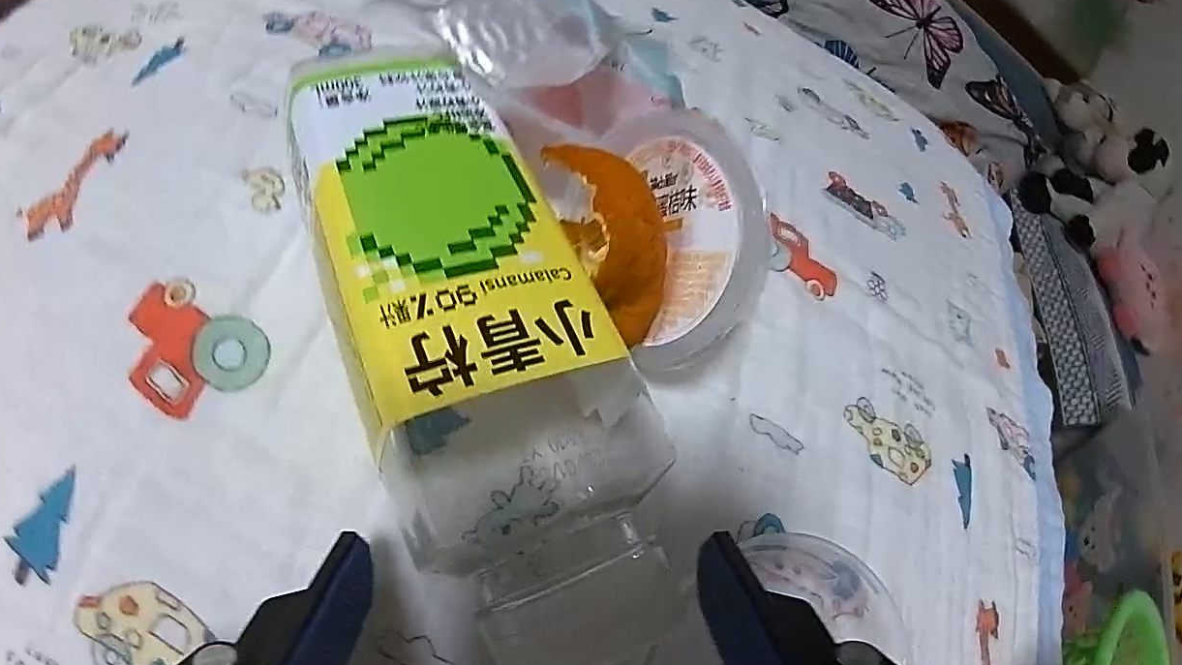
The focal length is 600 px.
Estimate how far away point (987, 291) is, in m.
0.274
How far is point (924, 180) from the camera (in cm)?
30.9
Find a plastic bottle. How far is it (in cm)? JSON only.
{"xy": [475, 313], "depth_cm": 11.2}
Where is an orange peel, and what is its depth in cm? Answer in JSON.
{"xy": [621, 235], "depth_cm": 12.8}
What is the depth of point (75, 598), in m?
0.103
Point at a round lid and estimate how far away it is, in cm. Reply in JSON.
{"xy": [703, 235], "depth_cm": 13.9}
